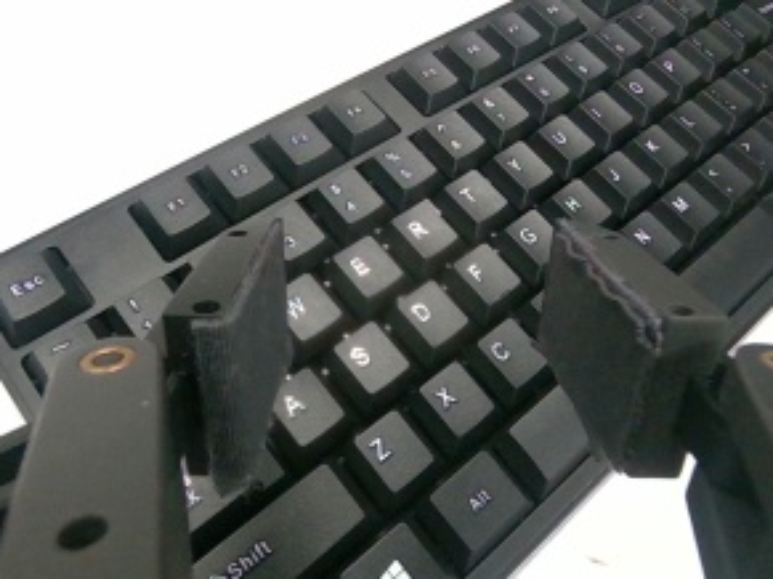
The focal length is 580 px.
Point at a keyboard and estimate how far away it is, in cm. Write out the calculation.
Pixel: (649, 120)
Opposite edges: (385, 64), (595, 485)
Size in pixels = √((595 - 385)² + (485 - 64)²) = 470 px
True size ≈ 13.2 cm
Depth = focal length × true size / size in pixels = 580 × 13.2 / 470 = 16.3 cm
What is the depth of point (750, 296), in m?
0.160
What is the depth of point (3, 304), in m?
0.125
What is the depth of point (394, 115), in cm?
16.8
